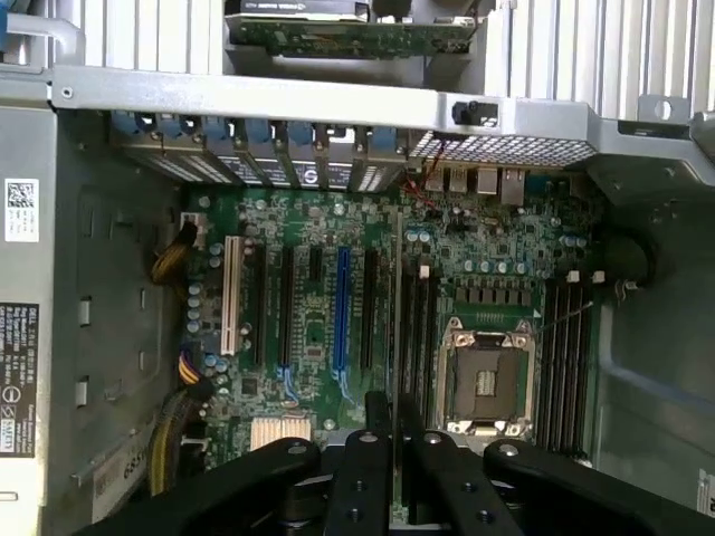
camera to point 609,70 distance pls
Measure in centimeters.
about 36.9 centimetres
how far away is point 647,249 from the camera in this shot
Measure in centimeters.
about 29.9 centimetres
How much distance separates the camera from point 707,367 in centimeters?
about 25.3 centimetres
Along the viewing direction, how far away is point 282,375 in centimeters?
about 32.5 centimetres
What's the camera depth reading for point 561,83 in centimeters?
about 36.6 centimetres
Work out how far point 29,488 is from the camera's viewpoint. Measure in centimeters.
about 18.3 centimetres
